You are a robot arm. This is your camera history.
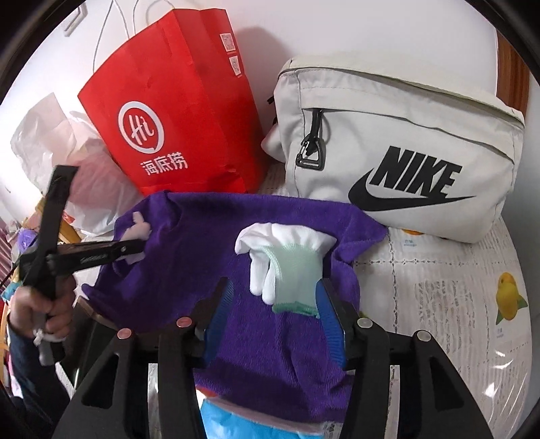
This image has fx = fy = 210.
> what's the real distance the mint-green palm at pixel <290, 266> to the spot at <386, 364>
I get 4.3 in.
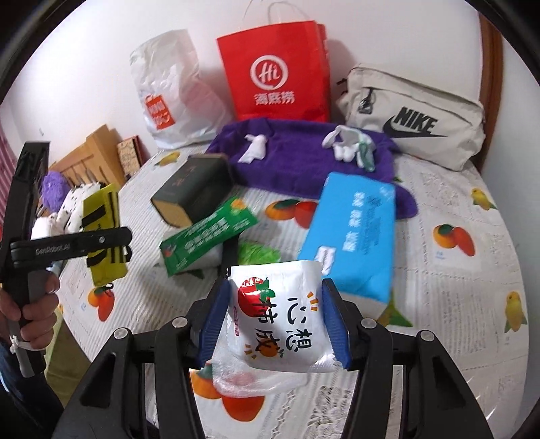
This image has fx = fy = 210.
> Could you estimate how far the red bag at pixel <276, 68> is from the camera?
13.5 in or so.
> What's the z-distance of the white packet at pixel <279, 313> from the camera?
Looks like 4.0 in.
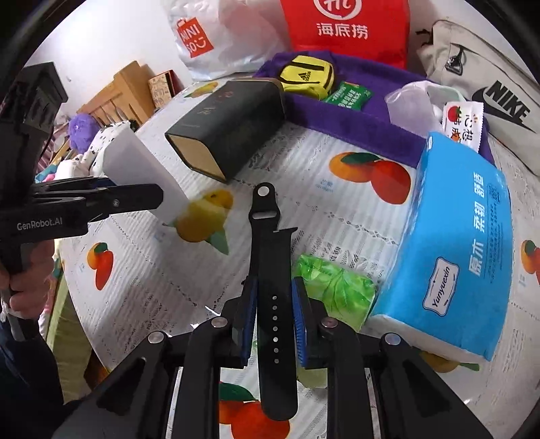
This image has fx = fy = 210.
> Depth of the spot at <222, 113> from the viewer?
It's 6.6 in away.
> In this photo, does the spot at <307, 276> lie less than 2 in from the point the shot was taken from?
no
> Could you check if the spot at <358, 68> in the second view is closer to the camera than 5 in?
no
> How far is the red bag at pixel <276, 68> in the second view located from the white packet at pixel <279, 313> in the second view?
Roughly 18.0 in.
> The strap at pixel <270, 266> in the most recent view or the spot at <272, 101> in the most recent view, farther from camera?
That's the spot at <272, 101> in the most recent view.
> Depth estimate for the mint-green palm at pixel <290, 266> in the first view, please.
It's 6.1 in away.
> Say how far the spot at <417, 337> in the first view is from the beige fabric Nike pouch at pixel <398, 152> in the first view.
6.2 in
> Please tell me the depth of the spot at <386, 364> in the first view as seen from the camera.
Looks like 2.0 in.
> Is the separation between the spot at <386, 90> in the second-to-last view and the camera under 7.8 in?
no
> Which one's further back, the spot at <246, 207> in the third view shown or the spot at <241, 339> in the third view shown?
The spot at <246, 207> in the third view shown is farther.
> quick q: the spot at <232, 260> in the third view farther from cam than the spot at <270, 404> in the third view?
yes
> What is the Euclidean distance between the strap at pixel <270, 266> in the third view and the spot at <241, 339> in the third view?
Looks like 2.4 in.
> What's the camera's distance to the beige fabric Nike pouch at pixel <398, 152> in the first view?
Estimated at 6.1 in.
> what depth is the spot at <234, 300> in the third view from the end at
Roughly 8.1 in from the viewpoint.
